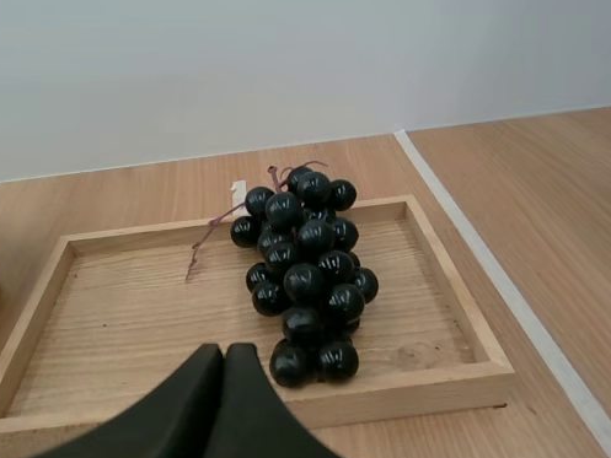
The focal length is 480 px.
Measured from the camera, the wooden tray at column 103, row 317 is 11.5 in away.
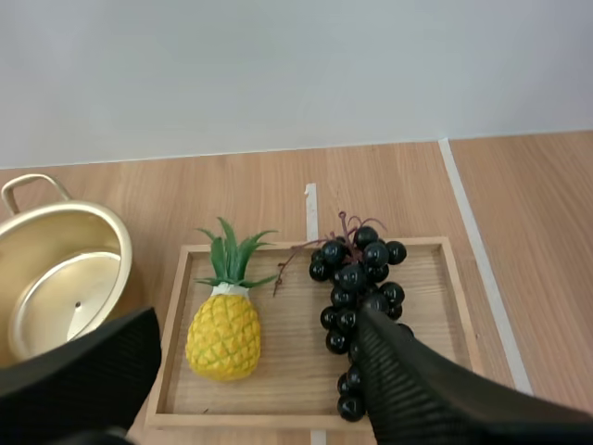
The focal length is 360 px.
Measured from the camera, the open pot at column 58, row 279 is 14.6 in away.
